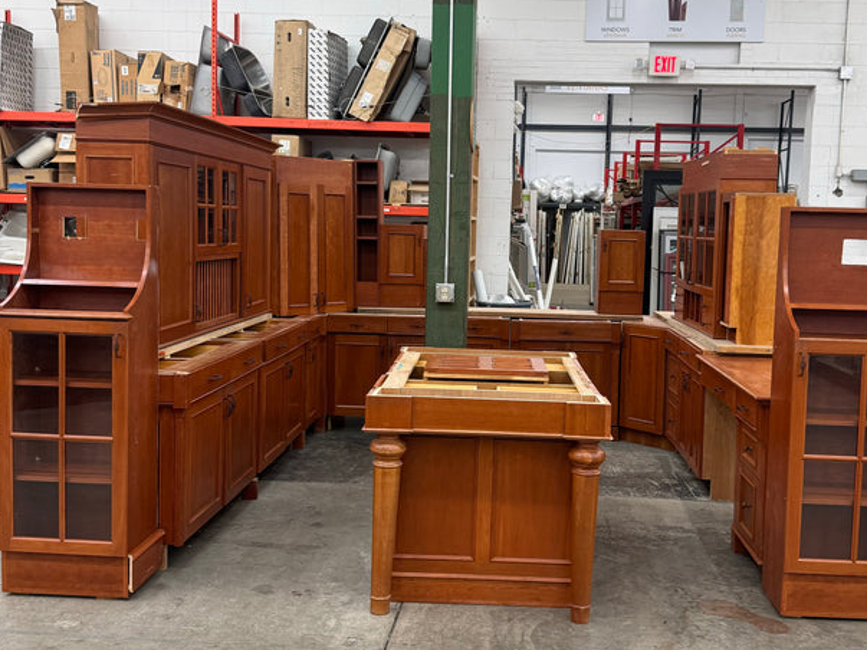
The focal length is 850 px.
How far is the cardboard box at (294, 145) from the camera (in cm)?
793.0
